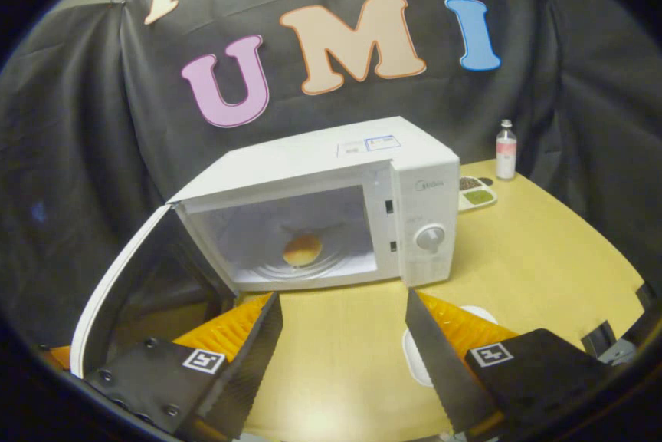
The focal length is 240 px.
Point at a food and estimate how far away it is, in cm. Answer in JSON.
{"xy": [303, 249], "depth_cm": 45.8}
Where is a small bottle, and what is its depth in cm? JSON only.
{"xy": [507, 137], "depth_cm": 53.7}
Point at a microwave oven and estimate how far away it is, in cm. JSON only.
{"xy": [371, 209], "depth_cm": 33.2}
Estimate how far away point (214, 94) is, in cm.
62.2
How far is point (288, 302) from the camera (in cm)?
41.0
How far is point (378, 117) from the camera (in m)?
0.667
